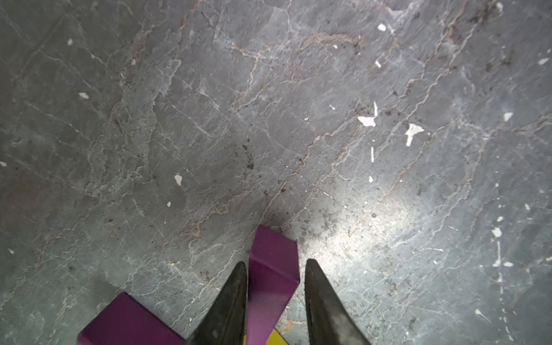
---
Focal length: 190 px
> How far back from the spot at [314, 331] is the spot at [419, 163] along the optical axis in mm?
21 millimetres.
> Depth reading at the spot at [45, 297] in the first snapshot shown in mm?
132 millimetres.
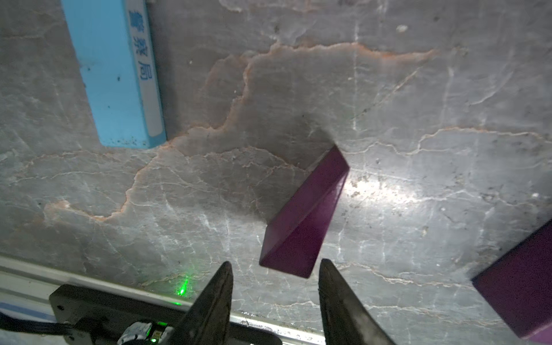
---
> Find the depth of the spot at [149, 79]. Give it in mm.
94 millimetres.
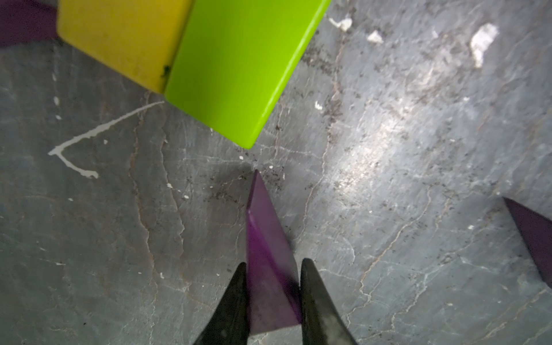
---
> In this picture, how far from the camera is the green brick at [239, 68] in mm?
51 millimetres.
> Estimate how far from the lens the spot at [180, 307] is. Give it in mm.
129 millimetres.
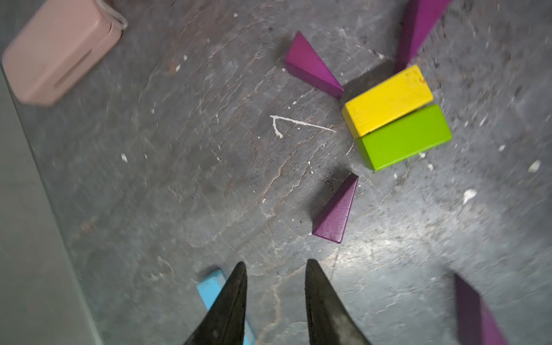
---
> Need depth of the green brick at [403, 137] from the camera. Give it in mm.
153 millimetres.
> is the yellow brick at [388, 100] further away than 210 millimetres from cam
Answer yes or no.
No.
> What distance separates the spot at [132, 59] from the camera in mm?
239 millimetres.
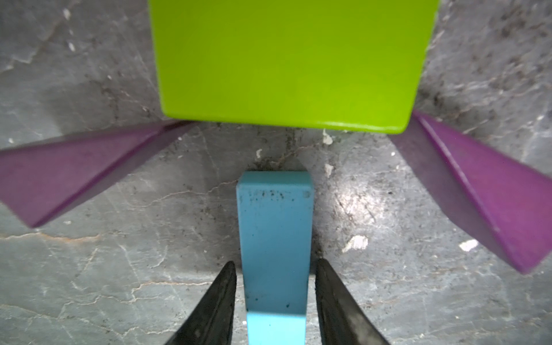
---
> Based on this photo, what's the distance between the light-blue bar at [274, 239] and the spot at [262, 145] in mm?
35 millimetres.
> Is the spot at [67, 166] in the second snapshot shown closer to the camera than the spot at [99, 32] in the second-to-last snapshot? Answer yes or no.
Yes.
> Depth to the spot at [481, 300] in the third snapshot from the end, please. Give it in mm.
111 millimetres.
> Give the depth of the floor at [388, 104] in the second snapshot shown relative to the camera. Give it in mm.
91 millimetres.
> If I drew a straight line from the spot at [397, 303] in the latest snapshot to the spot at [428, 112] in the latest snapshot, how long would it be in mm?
92 millimetres.
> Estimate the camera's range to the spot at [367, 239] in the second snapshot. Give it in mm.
117 millimetres.
